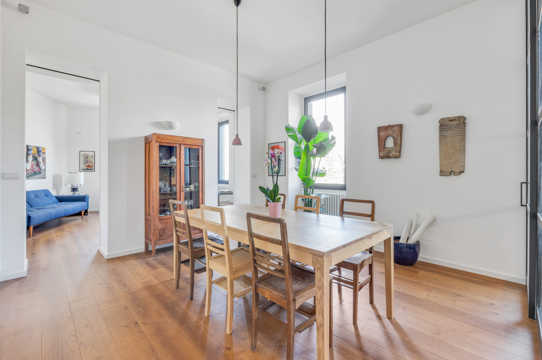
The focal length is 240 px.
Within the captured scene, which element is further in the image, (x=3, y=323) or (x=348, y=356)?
(x=3, y=323)

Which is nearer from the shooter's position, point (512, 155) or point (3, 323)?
point (3, 323)

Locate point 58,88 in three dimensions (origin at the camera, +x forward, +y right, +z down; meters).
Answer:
(5.60, -4.88, -2.09)

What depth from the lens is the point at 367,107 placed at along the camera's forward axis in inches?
146

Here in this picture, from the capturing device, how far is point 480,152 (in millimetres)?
2744

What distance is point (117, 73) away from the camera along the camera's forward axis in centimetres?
342

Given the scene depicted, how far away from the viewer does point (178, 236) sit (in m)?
2.50

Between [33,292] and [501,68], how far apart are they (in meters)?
5.33

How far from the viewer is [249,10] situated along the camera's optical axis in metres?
2.93

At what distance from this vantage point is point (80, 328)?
1846 mm

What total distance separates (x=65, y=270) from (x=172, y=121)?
2.39m

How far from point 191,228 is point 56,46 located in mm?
2898

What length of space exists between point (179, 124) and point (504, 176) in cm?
431

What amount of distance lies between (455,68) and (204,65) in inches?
148

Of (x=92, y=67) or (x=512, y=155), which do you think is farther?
(x=92, y=67)

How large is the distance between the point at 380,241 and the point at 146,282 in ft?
7.85

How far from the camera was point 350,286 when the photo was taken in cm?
207

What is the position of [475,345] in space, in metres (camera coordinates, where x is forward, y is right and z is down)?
(1.63, 1.36, 1.11)

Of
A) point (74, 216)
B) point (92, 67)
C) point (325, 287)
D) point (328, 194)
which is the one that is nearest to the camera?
point (325, 287)

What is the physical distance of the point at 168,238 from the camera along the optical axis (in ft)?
11.8

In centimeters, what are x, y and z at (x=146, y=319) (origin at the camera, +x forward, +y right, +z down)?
(196, -100, 112)

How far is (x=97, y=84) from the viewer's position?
3699 mm

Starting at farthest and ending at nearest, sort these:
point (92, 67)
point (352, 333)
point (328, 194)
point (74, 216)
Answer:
point (74, 216) → point (328, 194) → point (92, 67) → point (352, 333)
